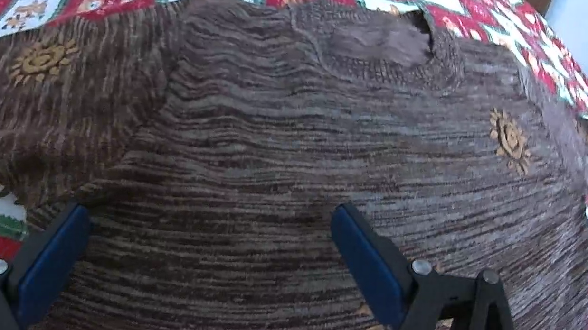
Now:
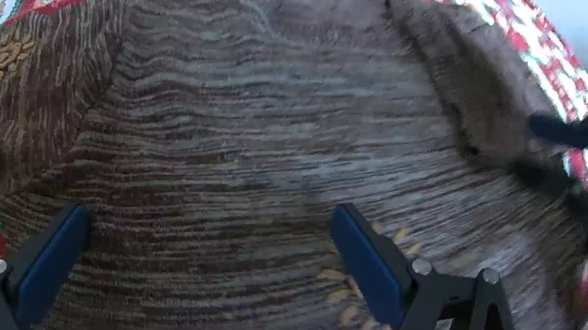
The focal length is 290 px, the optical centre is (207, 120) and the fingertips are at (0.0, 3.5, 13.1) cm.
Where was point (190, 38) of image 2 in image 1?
[245, 62]
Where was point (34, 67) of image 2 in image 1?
[78, 74]
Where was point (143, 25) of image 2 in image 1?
[198, 45]
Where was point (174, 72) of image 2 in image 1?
[229, 97]
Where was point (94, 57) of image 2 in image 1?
[149, 73]
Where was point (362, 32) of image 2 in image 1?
[408, 69]
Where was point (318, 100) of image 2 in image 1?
[368, 137]
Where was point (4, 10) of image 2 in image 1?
[45, 11]
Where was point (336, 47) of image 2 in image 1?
[384, 83]
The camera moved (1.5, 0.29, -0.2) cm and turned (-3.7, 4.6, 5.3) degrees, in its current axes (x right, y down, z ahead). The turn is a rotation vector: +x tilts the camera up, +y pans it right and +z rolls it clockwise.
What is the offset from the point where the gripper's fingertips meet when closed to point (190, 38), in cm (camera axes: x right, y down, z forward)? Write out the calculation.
Match in image 1: (245, 62)
Lens distortion: small
Corrected for the turn = (245, 62) rotated by (3.7, -4.6, -5.3) degrees = (216, 40)
Parallax in x = 216 - 190 = 26 px
Pixels from centre = 216 - 207 = 9 px
Depth = (focal length * move right - pixels from centre * move ahead) / parallax = (290 * 1.5 - 9 * (-0.2)) / 26 = (435 - (-1.8)) / 26 = 436.8 / 26 = 16.8 cm
Right of the camera ~ -1.0 cm
Down from the camera ~ -4.9 cm
Offset = (right, down, depth) - fingertips = (-1.0, -4.9, 16.8) - (0.0, 3.5, 13.1) = (-1.0, -8.4, 3.7) cm
Is that point where the fingertips would close? no
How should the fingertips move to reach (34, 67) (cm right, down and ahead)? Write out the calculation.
Match in image 1: (78, 74)
Lens distortion: too large to triangulate
Depth by eye ~ 16.0 cm
Right of the camera ~ -11.1 cm
Down from the camera ~ -3.4 cm
Offset = (right, down, depth) - fingertips = (-11.1, -3.4, 16.0) - (0.0, 3.5, 13.1) = (-11.1, -6.9, 2.9) cm
Is that point where the fingertips would close? no
